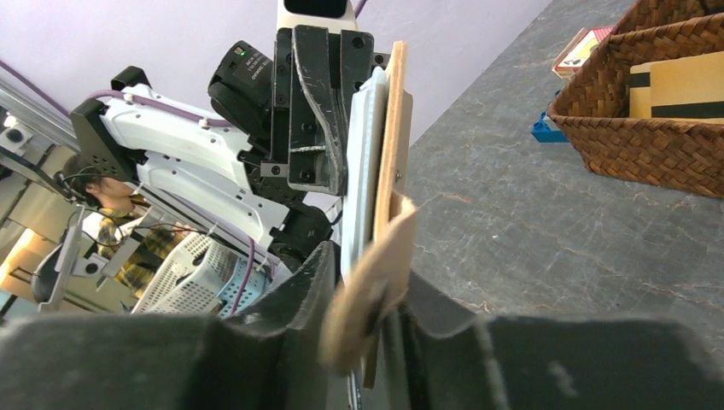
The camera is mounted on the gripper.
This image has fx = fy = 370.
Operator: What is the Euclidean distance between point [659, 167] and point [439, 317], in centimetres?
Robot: about 29.0 cm
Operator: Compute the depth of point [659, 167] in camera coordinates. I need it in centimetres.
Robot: about 27.2 cm
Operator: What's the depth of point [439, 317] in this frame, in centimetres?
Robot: about 7.5 cm
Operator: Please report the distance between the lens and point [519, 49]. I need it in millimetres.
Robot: about 628 mm
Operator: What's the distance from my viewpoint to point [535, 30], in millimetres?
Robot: about 625 mm
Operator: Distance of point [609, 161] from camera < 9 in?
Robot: no
